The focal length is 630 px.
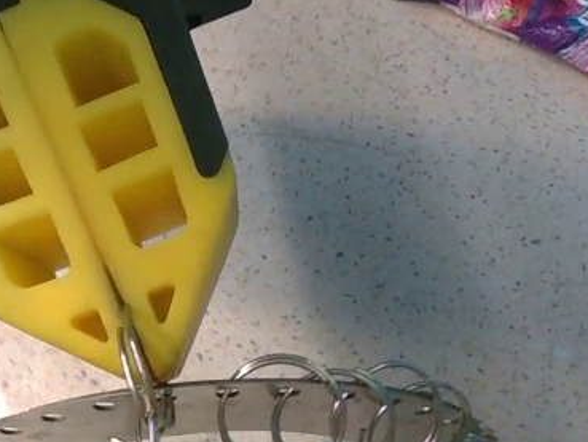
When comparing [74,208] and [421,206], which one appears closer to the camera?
[74,208]

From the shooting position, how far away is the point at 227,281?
32.3 cm

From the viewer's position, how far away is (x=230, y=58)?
0.422 m

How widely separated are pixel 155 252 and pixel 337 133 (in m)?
0.298

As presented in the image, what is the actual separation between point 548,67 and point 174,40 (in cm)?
38.3

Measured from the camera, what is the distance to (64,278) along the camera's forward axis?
0.312 ft

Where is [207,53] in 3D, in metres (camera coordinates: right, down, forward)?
(-0.058, -0.111, 0.423)

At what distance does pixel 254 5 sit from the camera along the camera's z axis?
0.454 metres

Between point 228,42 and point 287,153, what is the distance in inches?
4.14

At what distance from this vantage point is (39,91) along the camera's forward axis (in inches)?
3.63

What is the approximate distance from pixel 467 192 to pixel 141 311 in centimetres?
29.4

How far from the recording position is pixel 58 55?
9.3 cm

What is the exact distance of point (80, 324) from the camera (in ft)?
0.321

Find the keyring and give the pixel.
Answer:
(54,430)

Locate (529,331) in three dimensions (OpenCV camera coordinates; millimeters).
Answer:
(116, 55, 317)

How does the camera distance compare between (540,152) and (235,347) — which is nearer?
(235,347)

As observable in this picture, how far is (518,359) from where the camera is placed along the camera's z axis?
0.307 meters

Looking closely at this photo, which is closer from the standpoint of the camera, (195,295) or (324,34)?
(195,295)
